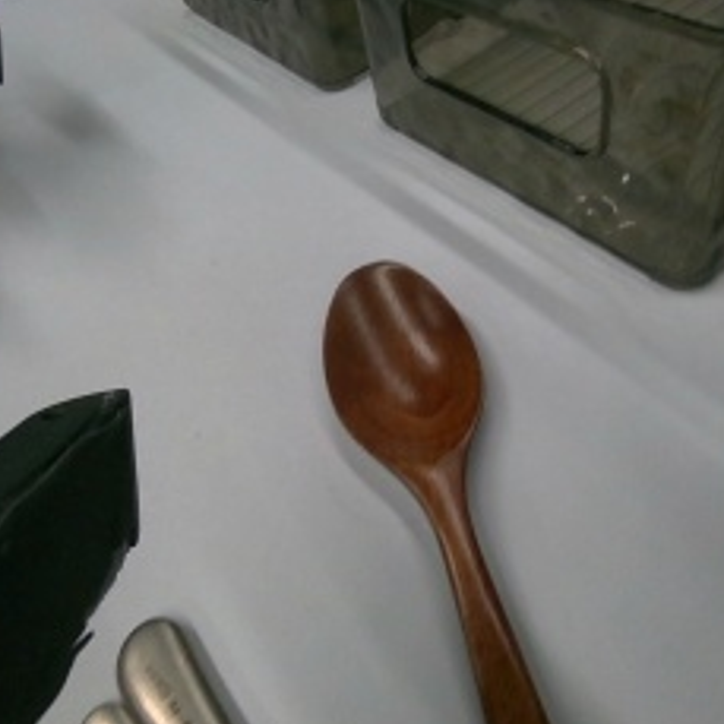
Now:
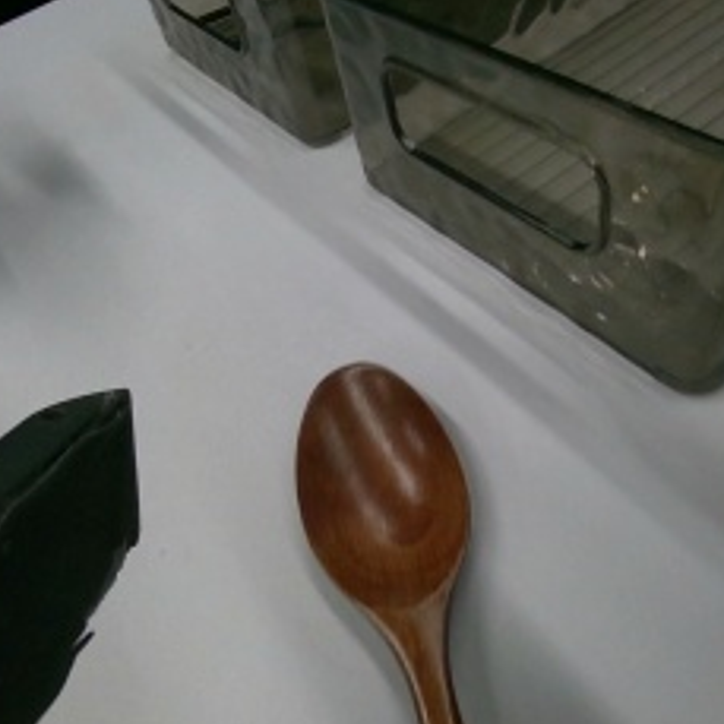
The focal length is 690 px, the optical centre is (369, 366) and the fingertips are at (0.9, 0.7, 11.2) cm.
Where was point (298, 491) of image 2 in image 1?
[326, 372]
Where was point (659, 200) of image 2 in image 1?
[655, 98]
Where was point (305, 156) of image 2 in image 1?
[320, 100]
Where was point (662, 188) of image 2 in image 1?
[658, 86]
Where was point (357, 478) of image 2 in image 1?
[382, 358]
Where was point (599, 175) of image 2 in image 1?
[602, 78]
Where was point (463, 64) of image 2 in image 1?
out of view
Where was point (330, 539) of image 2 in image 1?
[356, 412]
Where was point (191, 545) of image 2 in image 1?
[222, 428]
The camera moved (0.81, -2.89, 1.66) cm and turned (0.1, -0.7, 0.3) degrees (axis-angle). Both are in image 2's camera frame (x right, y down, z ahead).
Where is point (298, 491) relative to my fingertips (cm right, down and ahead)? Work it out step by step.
Same point in image 1: (326, 372)
Lens distortion: small
With the camera's turn undone = (326, 372) rotated by (-0.1, 0.7, -0.3) degrees = (334, 373)
Parallax in y = 373 - 491 = -118 px
Pixels from centre = 373 - 366 = 7 px
Depth = (focal length · move down - pixels from centre · move ahead) / parallax = (690 · (-2.89) - 7 · 1.66) / (-118) = (-1994.1 - 11.62) / (-118) = -2005.72 / (-118) = 17.0 cm
Right of the camera = (x - centre x) · depth / focal length = (298 - 369) · 17.0 / 690 = -1.7 cm
Down from the camera = (y - centre y) · depth / focal length = (491 - 366) · 17.0 / 690 = 3.1 cm
Offset = (right, down, depth) - fingertips = (-1.7, 3.1, 17.0) - (0.9, 0.7, 11.2) = (-2.6, 2.4, 5.8) cm
Between the fingers? no
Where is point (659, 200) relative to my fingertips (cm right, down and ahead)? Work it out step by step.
Same point in image 1: (655, 98)
Lens distortion: small
With the camera's turn undone = (655, 98) rotated by (-0.1, 0.7, -0.3) degrees = (663, 96)
Parallax in y = 96 - 200 = -104 px
Pixels from centre = 96 - 366 = -270 px
Depth = (focal length · move down - pixels from centre · move ahead) / parallax = (690 · (-2.89) - (-270) · 1.66) / (-104) = (-1994.1 - (-448.2)) / (-104) = -1545.9 / (-104) = 14.9 cm
Right of the camera = (x - centre x) · depth / focal length = (659 - 369) · 14.9 / 690 = 6.3 cm
Down from the camera = (y - centre y) · depth / focal length = (200 - 366) · 14.9 / 690 = -3.6 cm
Offset = (right, down, depth) - fingertips = (6.3, -3.6, 14.9) - (0.9, 0.7, 11.2) = (5.4, -4.3, 3.7) cm
Between the fingers? no
